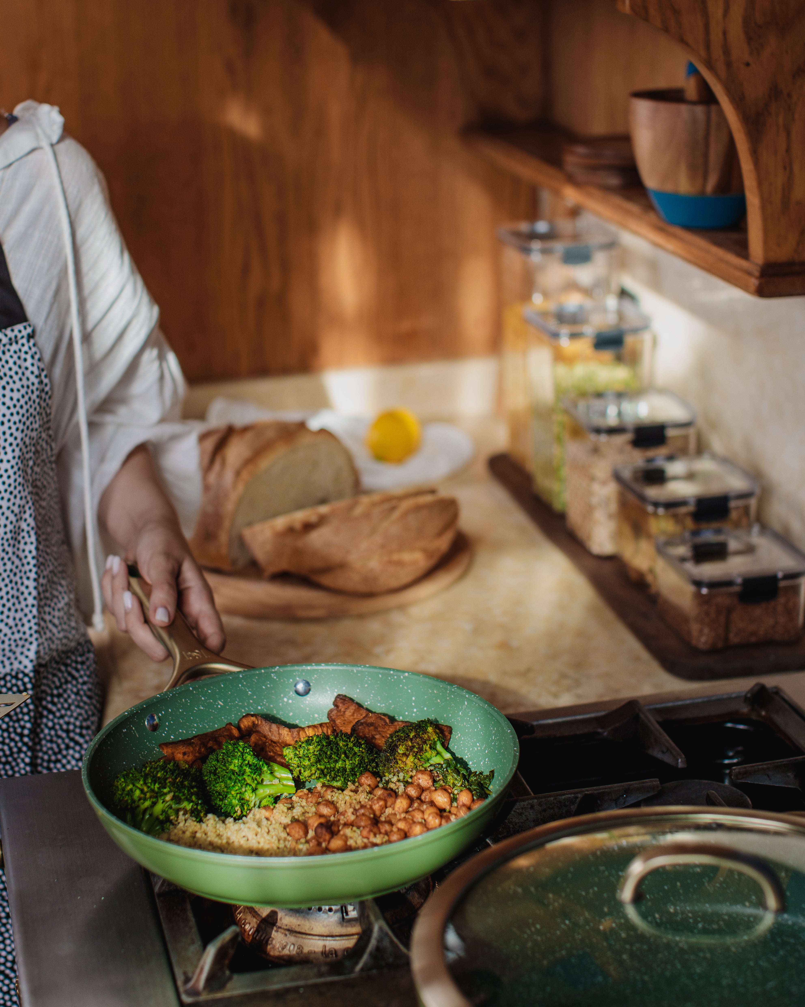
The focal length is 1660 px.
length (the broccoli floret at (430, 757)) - 0.065 m.
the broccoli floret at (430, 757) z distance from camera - 0.956 m.
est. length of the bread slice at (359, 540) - 0.179 m.
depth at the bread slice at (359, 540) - 1.431 m.
